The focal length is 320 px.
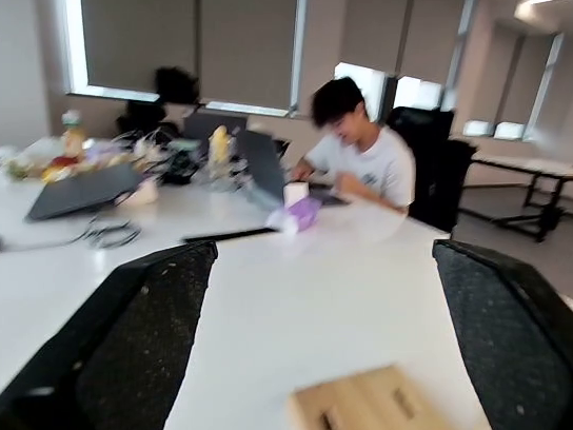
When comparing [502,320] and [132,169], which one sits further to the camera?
[132,169]

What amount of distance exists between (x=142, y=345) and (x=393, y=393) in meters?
0.324

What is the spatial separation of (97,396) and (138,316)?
0.015m

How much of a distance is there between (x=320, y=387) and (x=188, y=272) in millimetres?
289

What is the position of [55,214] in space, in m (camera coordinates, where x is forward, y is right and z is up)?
(0.742, -0.497, 0.000)

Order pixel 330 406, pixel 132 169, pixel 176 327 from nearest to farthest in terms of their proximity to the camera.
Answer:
1. pixel 176 327
2. pixel 330 406
3. pixel 132 169

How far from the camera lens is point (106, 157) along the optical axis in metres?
1.161

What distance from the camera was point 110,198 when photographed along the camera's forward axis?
30.35 inches

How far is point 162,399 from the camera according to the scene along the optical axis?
0.230ft

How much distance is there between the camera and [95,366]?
0.178ft

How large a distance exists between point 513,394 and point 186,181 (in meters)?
1.162

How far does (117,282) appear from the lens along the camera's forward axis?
0.223 feet

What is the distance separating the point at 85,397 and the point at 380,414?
1.020 feet

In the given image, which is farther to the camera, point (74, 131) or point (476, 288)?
point (74, 131)

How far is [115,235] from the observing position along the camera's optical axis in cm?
69.6

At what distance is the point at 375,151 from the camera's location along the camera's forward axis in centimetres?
124.1

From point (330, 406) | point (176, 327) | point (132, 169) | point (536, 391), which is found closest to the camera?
point (536, 391)

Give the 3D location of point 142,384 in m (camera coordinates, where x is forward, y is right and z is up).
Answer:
(0.065, -0.028, -0.033)

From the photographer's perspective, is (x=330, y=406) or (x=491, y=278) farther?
(x=330, y=406)

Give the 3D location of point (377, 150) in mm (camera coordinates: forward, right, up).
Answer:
(1239, 361, 255)

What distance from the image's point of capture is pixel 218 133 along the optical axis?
1245mm

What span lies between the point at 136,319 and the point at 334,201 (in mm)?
1005

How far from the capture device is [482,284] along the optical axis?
0.066 meters
